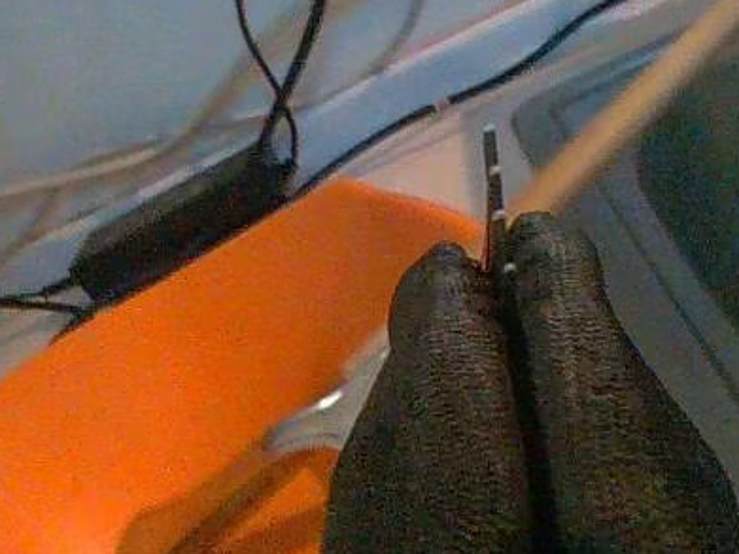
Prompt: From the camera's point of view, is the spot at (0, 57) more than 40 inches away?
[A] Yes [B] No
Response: B

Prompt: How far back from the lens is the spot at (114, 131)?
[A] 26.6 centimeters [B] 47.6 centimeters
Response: B

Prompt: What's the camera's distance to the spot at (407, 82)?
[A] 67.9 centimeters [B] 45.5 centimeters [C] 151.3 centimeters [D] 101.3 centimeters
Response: B

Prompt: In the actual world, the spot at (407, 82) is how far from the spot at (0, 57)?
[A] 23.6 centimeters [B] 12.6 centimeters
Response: A

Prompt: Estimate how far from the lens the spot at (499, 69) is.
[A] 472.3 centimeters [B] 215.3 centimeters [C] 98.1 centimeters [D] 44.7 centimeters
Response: D

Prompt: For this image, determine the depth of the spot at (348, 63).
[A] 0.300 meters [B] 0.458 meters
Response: B

